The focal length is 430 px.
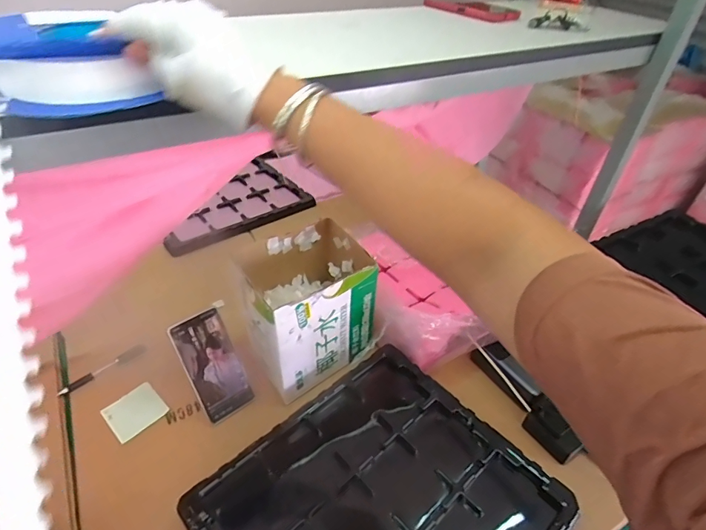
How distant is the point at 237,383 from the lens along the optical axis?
66.8cm

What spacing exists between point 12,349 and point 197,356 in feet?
1.15

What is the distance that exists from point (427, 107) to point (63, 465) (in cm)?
74.5

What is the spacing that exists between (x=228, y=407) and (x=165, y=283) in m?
0.28

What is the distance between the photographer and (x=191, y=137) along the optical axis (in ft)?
1.15

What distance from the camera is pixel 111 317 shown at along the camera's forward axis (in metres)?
0.79

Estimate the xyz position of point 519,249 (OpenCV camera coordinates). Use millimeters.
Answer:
(118, -11, 303)

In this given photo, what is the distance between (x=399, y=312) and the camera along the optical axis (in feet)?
2.26

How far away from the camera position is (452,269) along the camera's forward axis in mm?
338

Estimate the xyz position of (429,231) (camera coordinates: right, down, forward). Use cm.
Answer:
(6.1, -2.7, 34.2)

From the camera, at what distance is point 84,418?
65.0cm

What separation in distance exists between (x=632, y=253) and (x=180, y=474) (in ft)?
2.74

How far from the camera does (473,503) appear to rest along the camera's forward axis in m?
0.53

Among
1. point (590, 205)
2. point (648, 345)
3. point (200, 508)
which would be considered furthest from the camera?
point (590, 205)

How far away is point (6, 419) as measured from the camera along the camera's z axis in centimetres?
27.9

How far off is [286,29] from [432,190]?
0.90 m

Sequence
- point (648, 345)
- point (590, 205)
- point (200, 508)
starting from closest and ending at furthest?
point (648, 345) < point (200, 508) < point (590, 205)

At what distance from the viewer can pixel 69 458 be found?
0.60m

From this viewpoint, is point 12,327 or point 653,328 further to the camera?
point 12,327

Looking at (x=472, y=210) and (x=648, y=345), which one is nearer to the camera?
(x=648, y=345)

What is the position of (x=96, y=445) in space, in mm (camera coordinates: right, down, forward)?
(-372, 261, 622)

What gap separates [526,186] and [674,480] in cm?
199.4

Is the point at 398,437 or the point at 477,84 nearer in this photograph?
the point at 398,437
